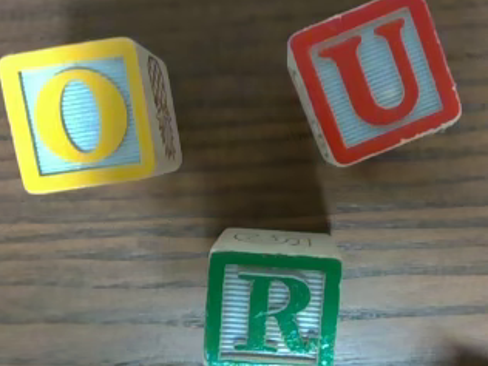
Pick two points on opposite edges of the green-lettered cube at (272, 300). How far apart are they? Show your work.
True size ≈ 2.9 cm
Edges: (207, 296), (338, 304)
Size in the image = √((338 − 207)² + (304 − 296)²) = 131 px
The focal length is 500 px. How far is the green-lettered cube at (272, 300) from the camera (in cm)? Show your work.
Distance from the camera = focal length × true size ÷ size in the image = 500 × 2.9 ÷ 131 = 11.1 cm
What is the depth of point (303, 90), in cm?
10.9
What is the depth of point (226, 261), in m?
0.11
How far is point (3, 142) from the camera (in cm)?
13.5
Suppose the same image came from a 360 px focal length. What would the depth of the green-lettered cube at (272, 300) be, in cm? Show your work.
Distance from the camera = focal length × true size ÷ size in the image = 360 × 2.9 ÷ 131 = 8.0 cm
